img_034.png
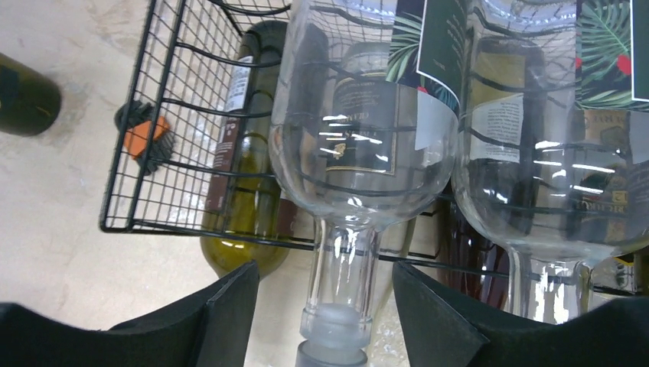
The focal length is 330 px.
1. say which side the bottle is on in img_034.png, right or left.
Left
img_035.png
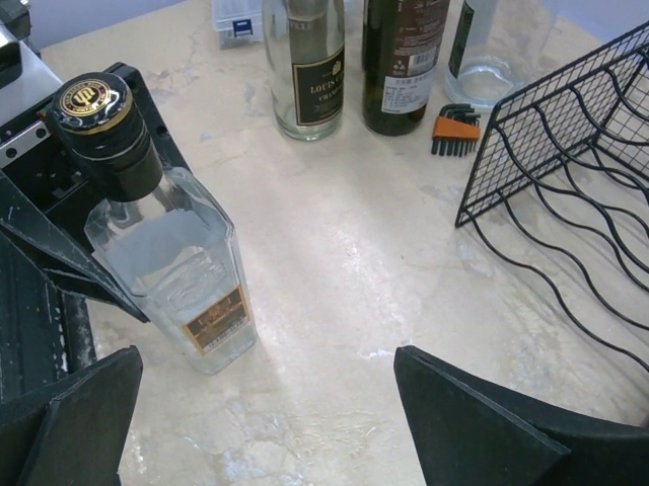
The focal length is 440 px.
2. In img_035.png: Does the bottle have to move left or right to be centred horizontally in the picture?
Right
